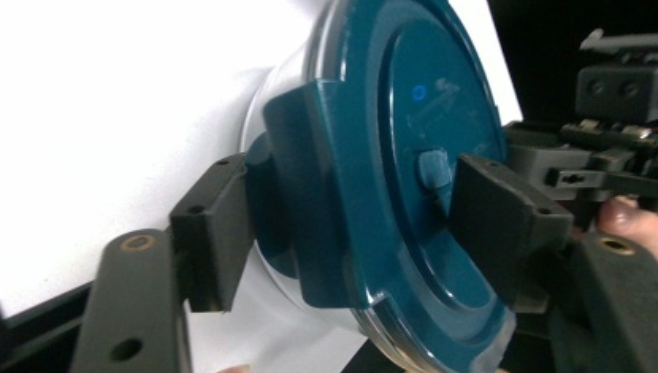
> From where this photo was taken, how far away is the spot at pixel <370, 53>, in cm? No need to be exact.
Depth: 8 centimetres.
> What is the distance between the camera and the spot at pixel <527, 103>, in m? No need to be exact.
About 0.60 metres from the camera.
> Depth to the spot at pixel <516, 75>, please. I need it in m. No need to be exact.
Somewhere near 0.59 metres.
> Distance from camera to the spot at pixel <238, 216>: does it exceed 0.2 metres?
no
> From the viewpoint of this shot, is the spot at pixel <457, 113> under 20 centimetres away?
yes
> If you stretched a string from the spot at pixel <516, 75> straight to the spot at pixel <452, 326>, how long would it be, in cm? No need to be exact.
62 centimetres
